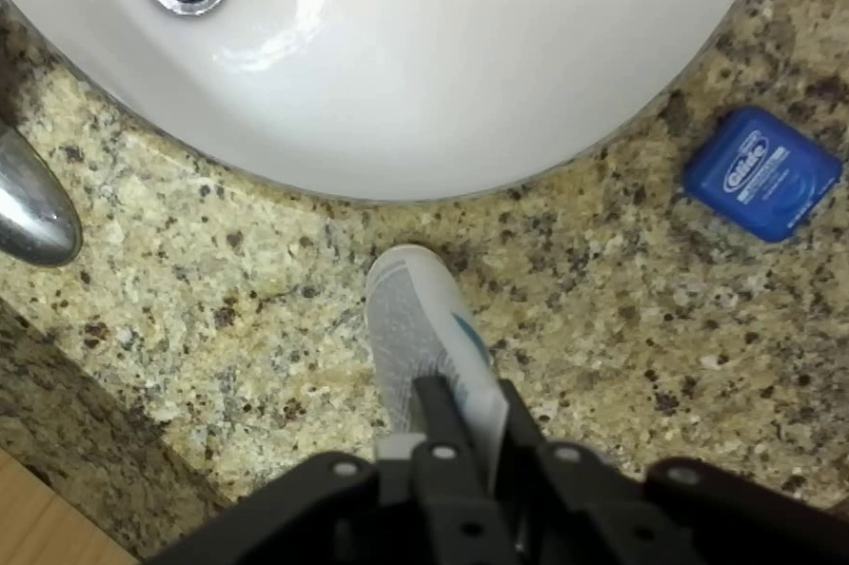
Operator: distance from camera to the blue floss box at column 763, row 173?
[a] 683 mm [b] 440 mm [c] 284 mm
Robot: [c] 284 mm
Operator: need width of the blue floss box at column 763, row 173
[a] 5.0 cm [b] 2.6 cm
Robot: [a] 5.0 cm
